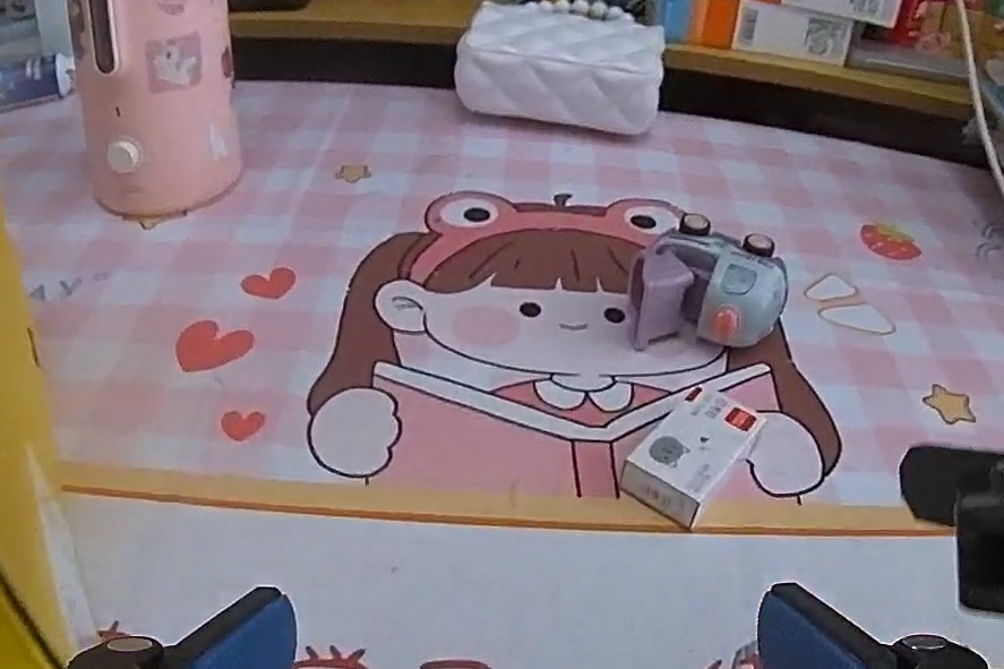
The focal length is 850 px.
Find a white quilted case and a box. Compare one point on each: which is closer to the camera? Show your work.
White quilted case: at (560, 65), depth ~ 46.8 cm
Box: at (698, 443), depth ~ 29.5 cm
Comparison: 29.5 < 46.8
Closer to the camera: box
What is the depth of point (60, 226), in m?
0.395
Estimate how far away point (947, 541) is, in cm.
28.7
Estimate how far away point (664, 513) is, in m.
0.287
